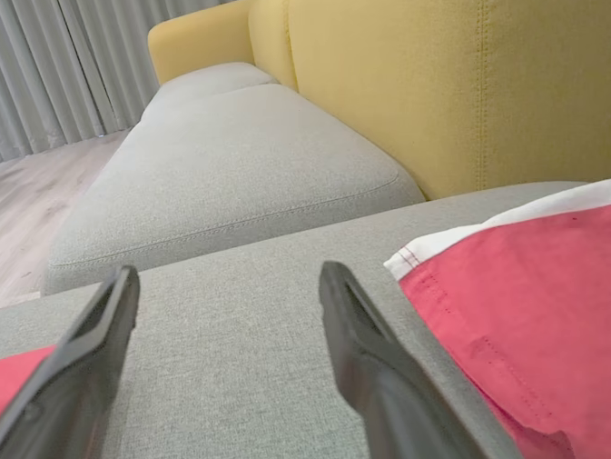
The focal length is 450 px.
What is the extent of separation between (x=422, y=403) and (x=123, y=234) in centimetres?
57.3

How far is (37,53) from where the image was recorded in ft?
10.067

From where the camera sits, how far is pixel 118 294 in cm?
9.1

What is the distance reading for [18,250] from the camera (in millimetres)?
1510

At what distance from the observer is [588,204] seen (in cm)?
28.6

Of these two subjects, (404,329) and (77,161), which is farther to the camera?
(77,161)

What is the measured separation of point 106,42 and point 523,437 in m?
3.671

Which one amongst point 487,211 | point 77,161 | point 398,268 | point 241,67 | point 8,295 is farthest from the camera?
point 77,161

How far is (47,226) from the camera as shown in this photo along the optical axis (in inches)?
66.86

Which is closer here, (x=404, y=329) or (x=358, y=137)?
(x=404, y=329)

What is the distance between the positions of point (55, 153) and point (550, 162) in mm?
3334

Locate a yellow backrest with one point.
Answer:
(505, 34)

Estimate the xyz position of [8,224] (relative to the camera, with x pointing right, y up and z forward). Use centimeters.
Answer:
(-132.9, 2.8, 181.8)

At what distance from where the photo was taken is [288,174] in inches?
25.34

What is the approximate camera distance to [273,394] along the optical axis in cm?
23.8

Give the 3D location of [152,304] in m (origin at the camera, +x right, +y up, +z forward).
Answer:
(-0.122, -0.061, 0.344)

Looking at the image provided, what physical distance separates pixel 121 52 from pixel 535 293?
3.597 m

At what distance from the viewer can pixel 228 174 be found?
669 mm
